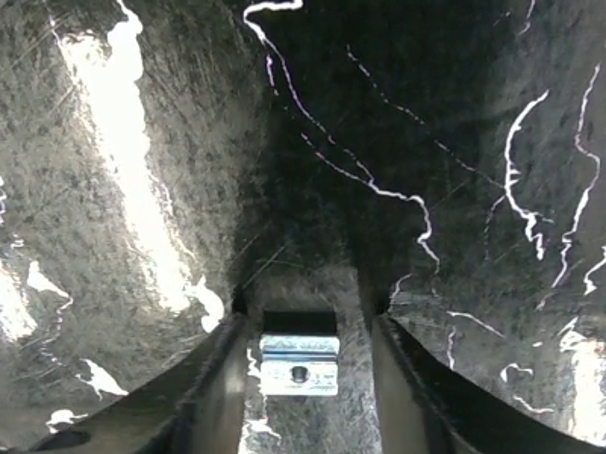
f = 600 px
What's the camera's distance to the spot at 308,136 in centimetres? Approximately 12.7 centimeters
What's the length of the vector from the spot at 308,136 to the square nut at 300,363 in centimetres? Approximately 5.7 centimeters
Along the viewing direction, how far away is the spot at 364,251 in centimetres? Approximately 14.0 centimeters
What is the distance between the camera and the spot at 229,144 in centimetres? Approximately 12.8 centimeters
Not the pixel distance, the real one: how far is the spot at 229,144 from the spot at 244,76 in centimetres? Approximately 1.5 centimeters
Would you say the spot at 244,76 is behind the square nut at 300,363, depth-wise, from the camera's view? No
